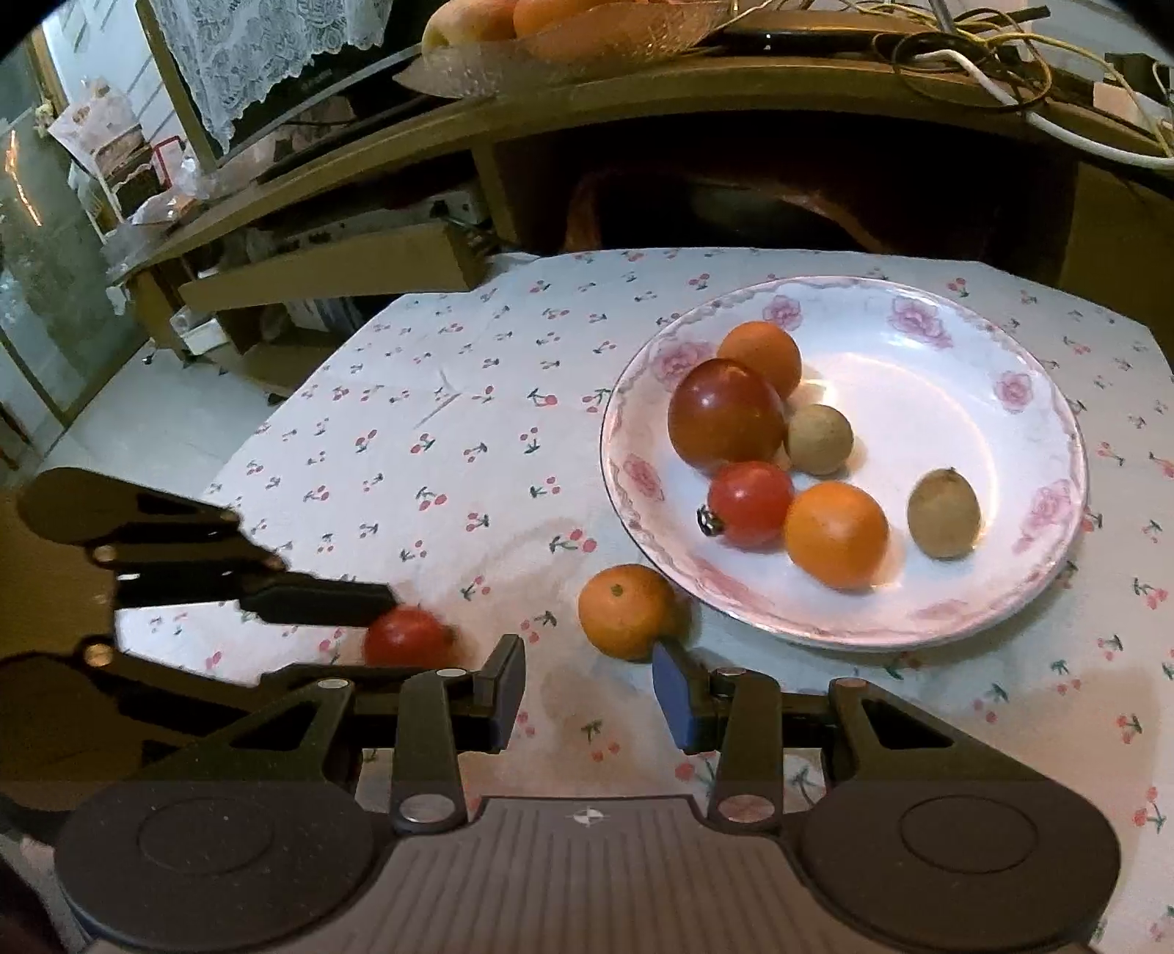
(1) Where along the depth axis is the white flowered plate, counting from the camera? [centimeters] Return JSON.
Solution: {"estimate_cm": 19.7}
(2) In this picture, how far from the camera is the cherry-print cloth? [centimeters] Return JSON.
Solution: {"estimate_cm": 26.3}
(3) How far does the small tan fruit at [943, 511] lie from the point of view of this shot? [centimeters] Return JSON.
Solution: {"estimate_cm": 14.4}
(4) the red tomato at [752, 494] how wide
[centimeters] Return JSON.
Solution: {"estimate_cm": 2.6}
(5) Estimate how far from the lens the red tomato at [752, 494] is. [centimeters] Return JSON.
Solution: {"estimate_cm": 16.6}
